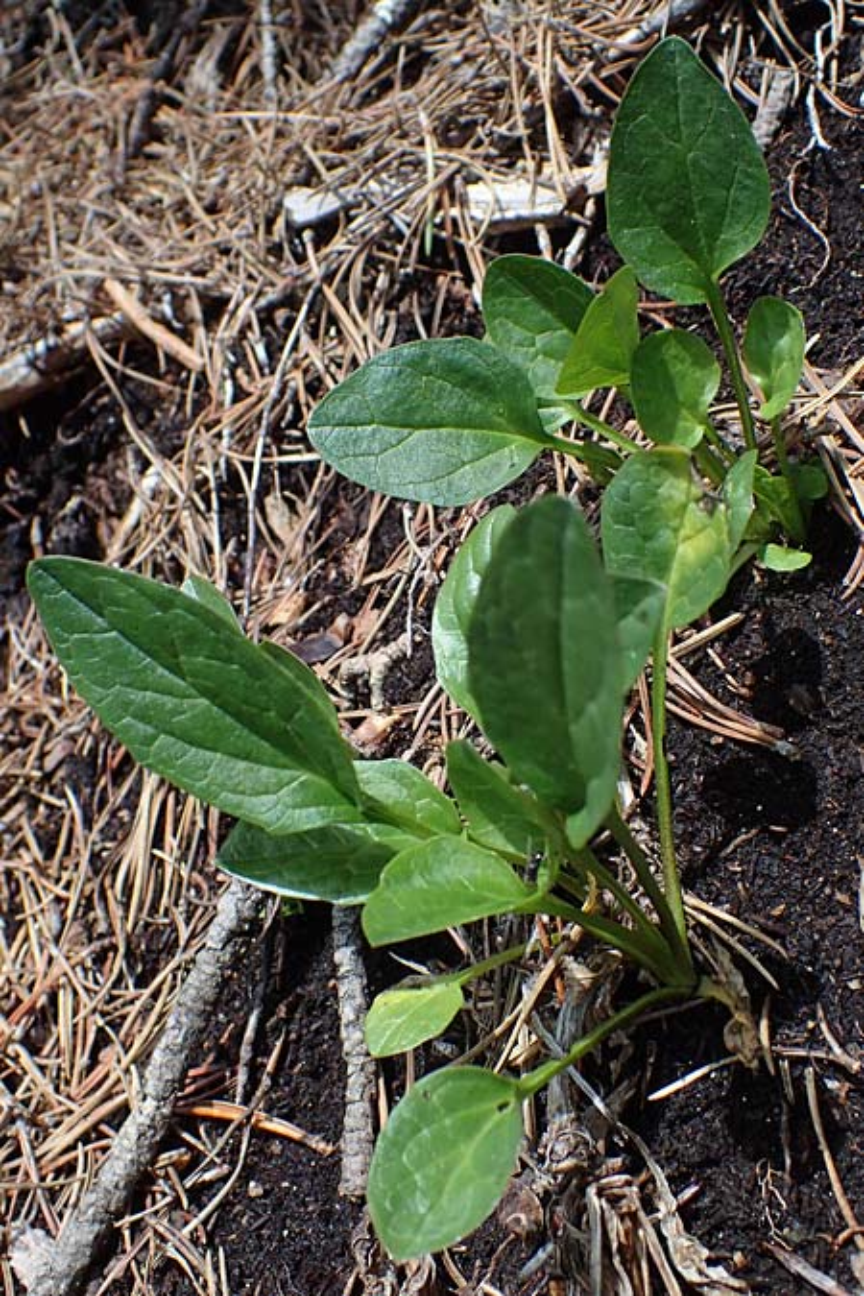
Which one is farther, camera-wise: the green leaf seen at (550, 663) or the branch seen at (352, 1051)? The branch.
